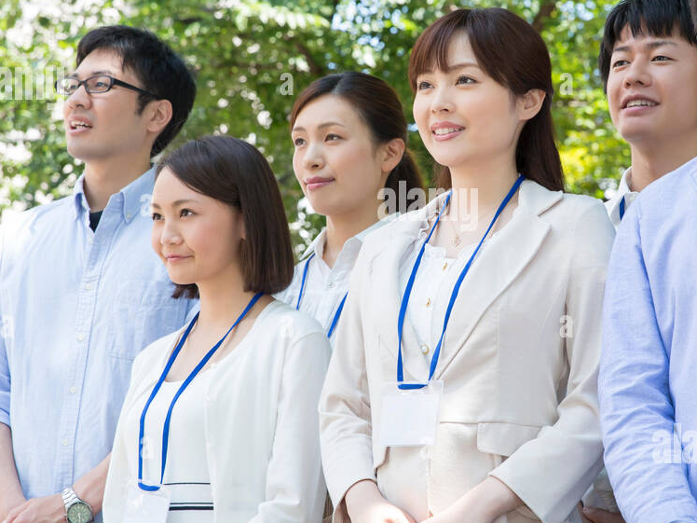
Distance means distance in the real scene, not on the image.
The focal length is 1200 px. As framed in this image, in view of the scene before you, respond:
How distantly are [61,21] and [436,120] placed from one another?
690 centimetres

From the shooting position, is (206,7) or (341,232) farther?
(206,7)

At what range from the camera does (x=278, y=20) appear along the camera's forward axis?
25.9 ft

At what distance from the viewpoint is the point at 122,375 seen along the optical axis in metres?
3.53

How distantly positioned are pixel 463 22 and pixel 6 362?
6.01 ft

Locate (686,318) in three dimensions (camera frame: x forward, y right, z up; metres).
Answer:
(2.39, 0.69, -0.12)

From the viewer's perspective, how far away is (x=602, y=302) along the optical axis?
265 centimetres

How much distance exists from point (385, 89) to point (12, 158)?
6.26m

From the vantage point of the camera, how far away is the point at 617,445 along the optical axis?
7.74 feet

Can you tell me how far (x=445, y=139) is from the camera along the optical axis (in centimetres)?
285

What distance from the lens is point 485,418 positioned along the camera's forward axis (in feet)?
8.44

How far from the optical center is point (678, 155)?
340cm

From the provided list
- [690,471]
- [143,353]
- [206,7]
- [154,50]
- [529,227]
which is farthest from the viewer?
[206,7]

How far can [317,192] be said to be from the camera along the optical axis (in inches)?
141

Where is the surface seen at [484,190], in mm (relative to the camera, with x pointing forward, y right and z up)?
(2899, 330, 172)

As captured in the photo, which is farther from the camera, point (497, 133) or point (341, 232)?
point (341, 232)

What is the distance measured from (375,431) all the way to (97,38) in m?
1.97

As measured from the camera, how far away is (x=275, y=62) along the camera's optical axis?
8.67 meters

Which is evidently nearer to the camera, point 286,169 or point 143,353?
point 143,353

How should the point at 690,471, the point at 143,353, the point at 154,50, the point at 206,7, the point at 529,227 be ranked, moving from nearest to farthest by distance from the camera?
1. the point at 690,471
2. the point at 529,227
3. the point at 143,353
4. the point at 154,50
5. the point at 206,7

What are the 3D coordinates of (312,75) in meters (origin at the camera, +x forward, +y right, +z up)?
(8.60, -0.26, 1.34)

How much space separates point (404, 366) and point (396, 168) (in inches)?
47.5

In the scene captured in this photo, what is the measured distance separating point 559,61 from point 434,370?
22.1 feet
